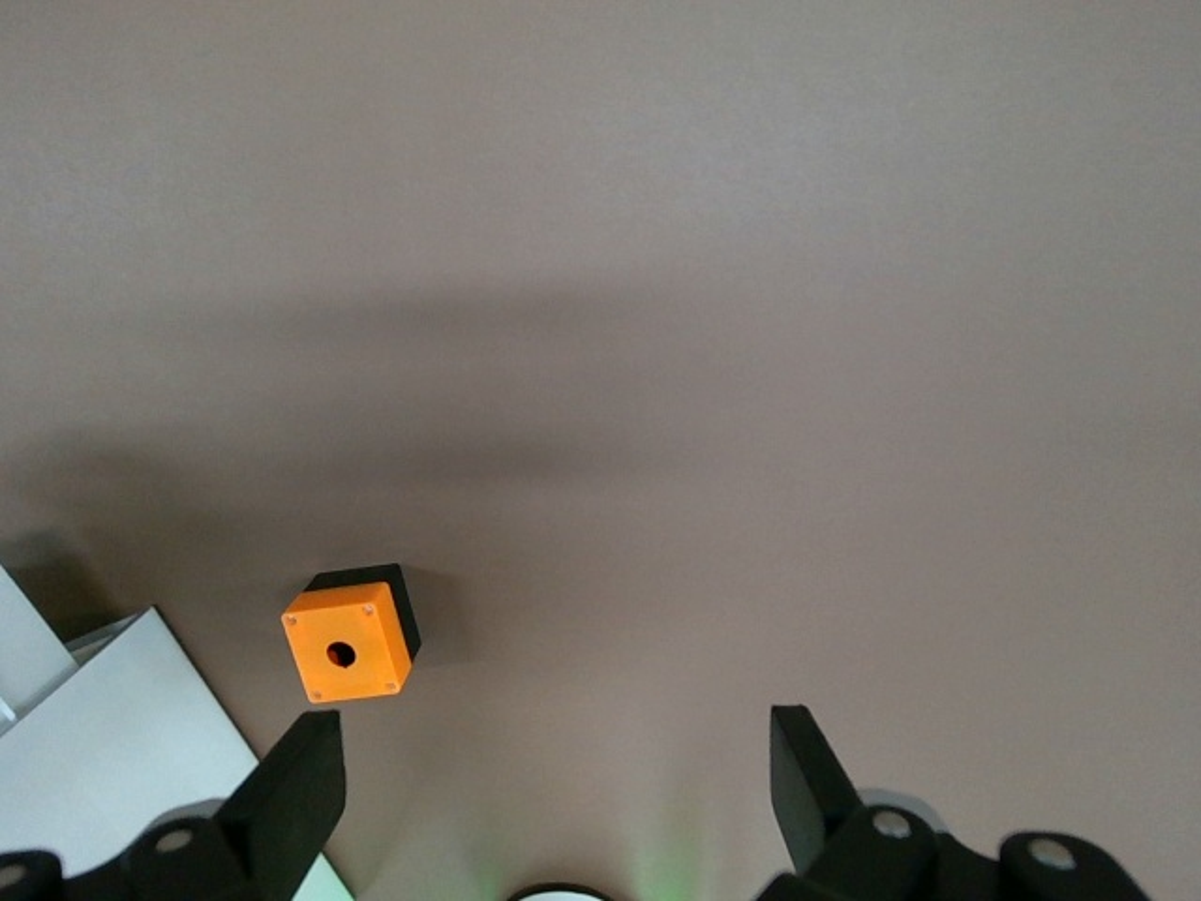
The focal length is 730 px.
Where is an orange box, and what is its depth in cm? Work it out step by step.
Position in the image: (351, 633)
Opposite edges: (343, 570), (360, 697)
Size in the image = √((360 − 343)² + (697 − 570)²) = 128 px
Actual size ≈ 9.8 cm
Depth = focal length × actual size / size in the image = 730 × 9.8 / 128 = 55.9 cm
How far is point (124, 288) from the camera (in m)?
0.52
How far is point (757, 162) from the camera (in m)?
0.47
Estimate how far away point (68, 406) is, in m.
0.55
